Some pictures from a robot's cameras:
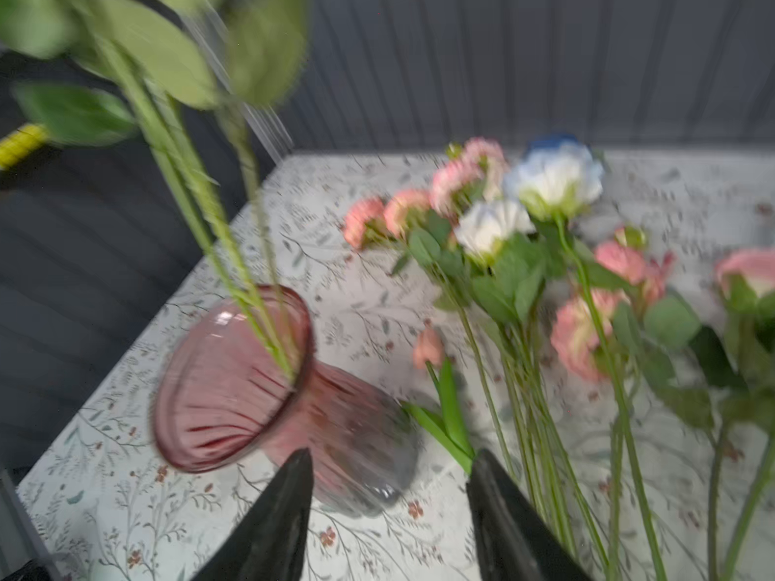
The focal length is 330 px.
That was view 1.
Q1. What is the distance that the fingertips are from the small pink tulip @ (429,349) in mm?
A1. 258 millimetres.

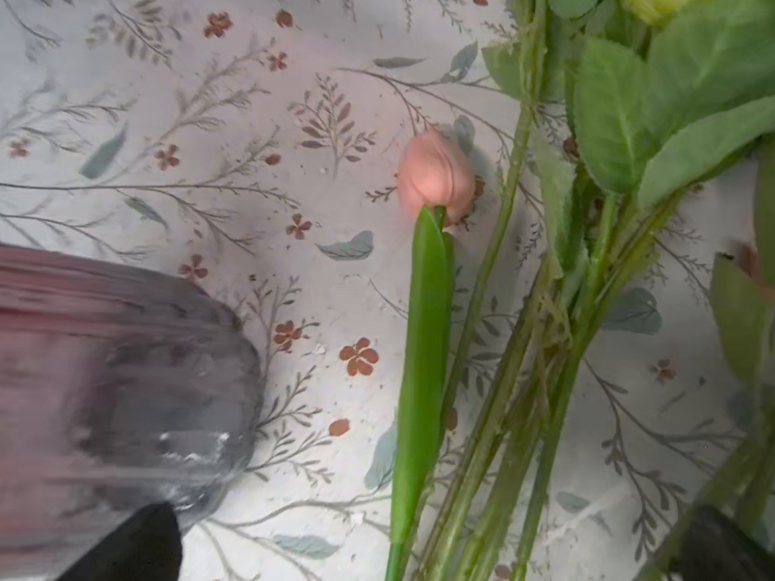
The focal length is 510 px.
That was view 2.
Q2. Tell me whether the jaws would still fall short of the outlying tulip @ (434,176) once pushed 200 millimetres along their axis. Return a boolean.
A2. False

